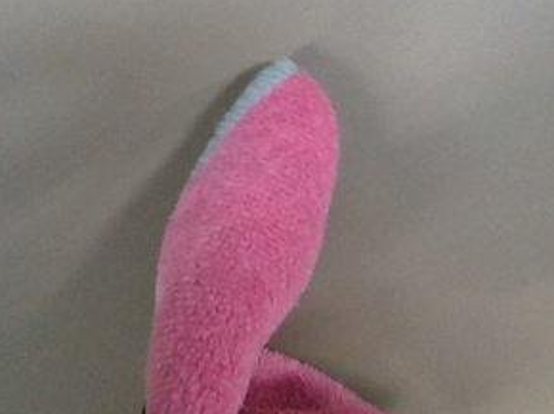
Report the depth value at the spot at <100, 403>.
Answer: That's 18.9 centimetres.
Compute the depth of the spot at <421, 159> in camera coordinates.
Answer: It's 17.6 centimetres away.
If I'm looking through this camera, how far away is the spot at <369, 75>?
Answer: Its depth is about 16.7 centimetres.
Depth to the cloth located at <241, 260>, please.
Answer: 13.8 centimetres from the camera.
